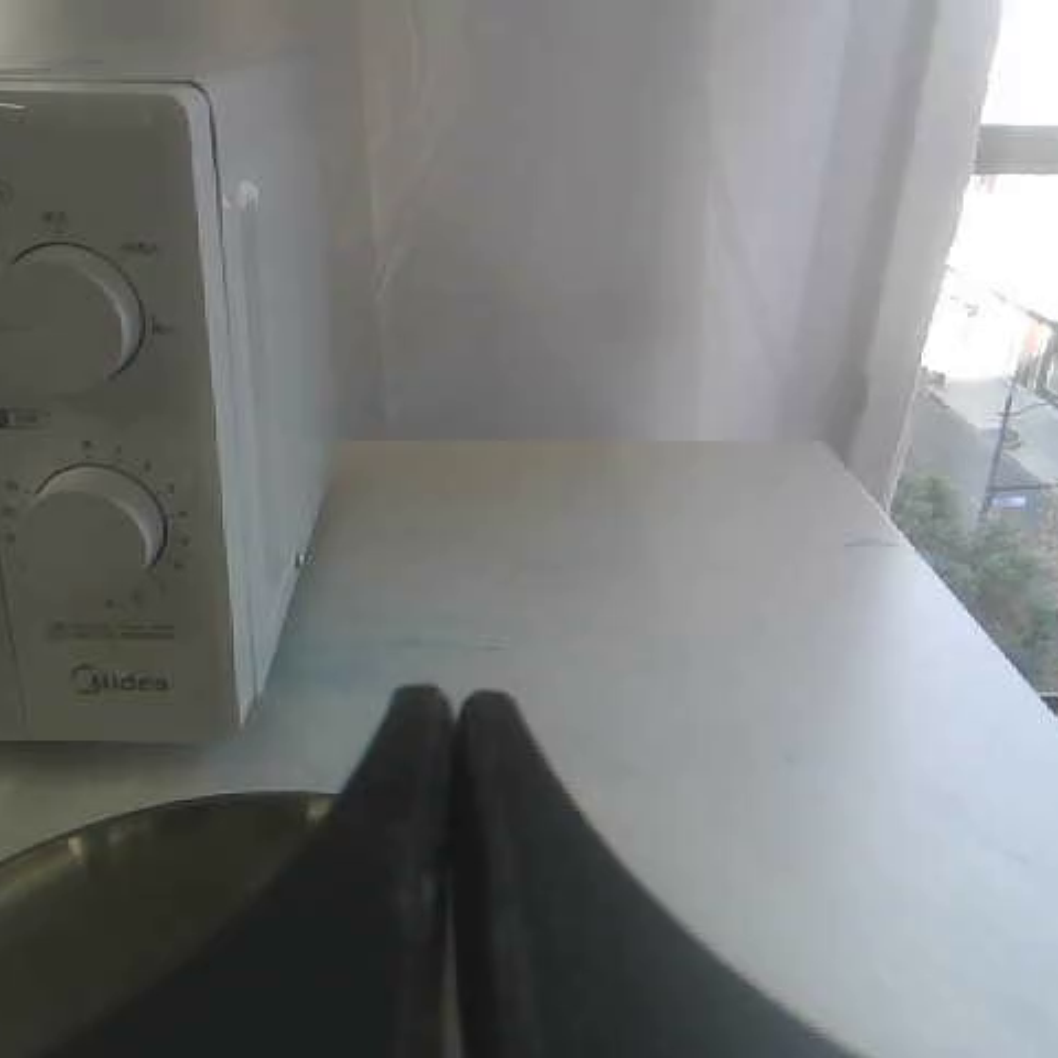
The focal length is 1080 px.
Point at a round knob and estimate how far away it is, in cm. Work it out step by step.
Location: (62, 314)
Endpoints: (63, 245), (63, 393)
Size in the image = 393 - 245 = 148 px
Physical size: about 4.8 cm
Depth = focal length * physical size / size in the image = 1080 * 4.8 / 148 = 35.0 cm
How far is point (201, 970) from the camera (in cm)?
6.6
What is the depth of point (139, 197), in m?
0.342
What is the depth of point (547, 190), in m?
0.759
